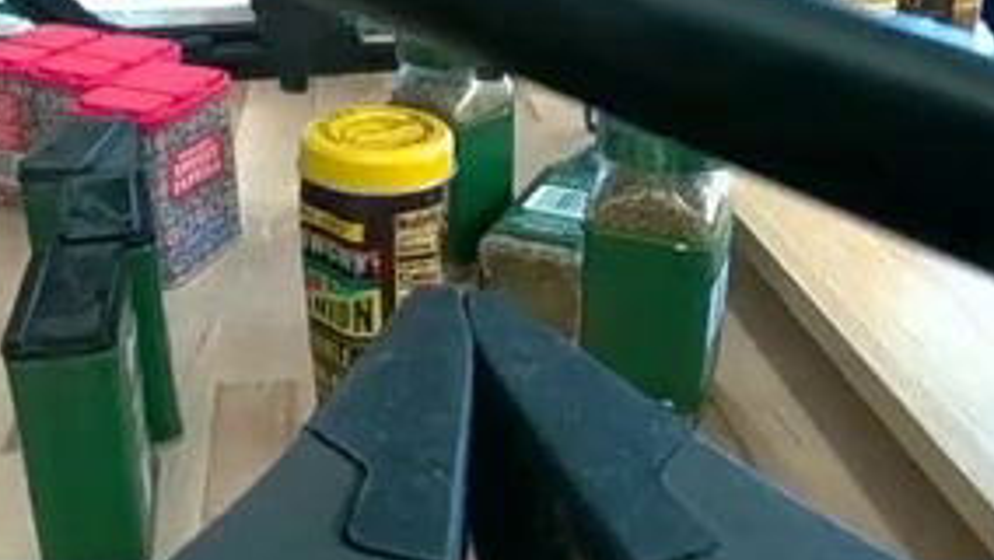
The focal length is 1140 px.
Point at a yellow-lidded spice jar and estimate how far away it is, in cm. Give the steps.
Pixel: (379, 148)
Edge pixels: (302, 252), (439, 252)
Size in pixels = 439 - 302 = 137 px
True size ≈ 4.3 cm
Distance from the camera = focal length · true size / size in pixels = 1140 · 4.3 / 137 = 35.8 cm
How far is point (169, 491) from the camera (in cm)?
37.0
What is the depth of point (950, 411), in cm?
33.6
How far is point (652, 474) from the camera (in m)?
0.069
